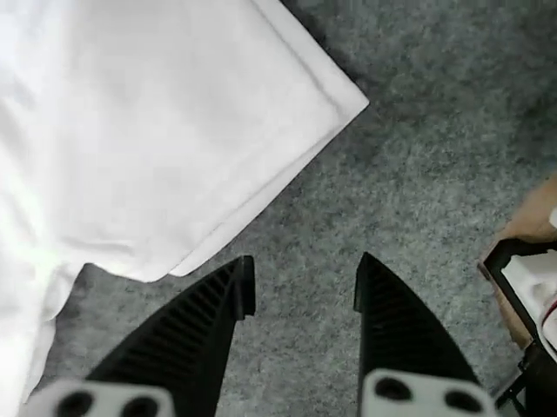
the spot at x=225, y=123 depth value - 0.162 m
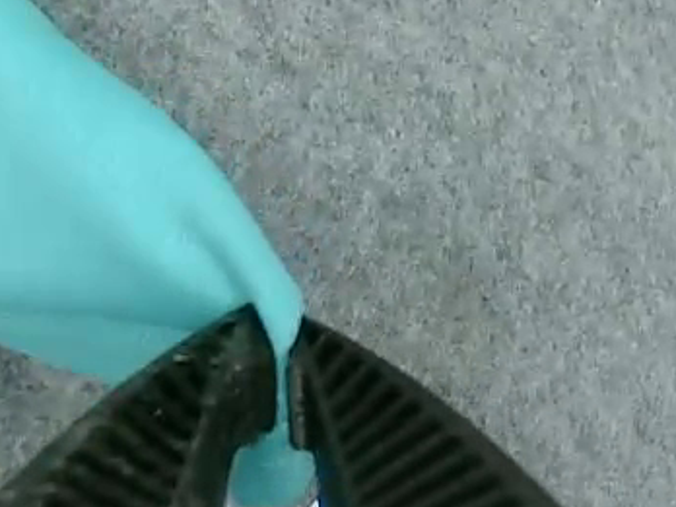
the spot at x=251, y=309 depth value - 0.145 m
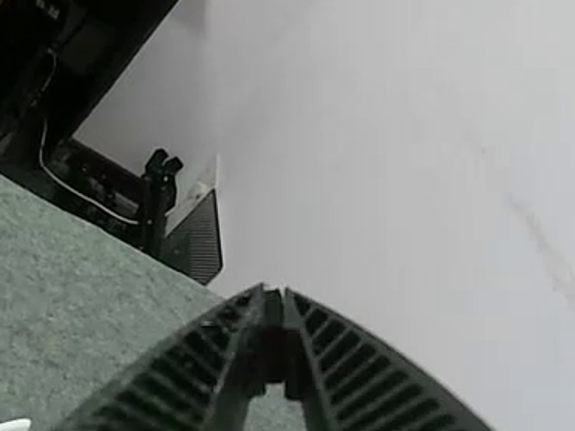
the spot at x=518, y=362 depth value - 0.751 m
